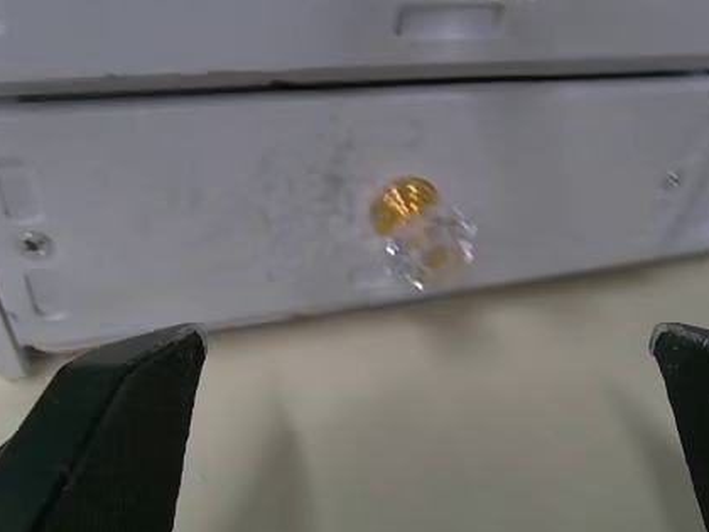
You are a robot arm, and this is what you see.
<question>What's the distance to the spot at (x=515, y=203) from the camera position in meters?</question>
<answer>Approximately 0.137 metres.</answer>
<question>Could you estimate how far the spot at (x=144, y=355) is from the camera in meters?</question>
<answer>Approximately 0.080 metres.</answer>
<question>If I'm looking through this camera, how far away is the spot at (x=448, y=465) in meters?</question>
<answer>Approximately 0.124 metres.</answer>
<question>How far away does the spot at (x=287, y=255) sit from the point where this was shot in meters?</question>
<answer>Approximately 0.128 metres.</answer>
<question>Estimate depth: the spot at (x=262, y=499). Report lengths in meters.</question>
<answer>Approximately 0.116 metres.</answer>
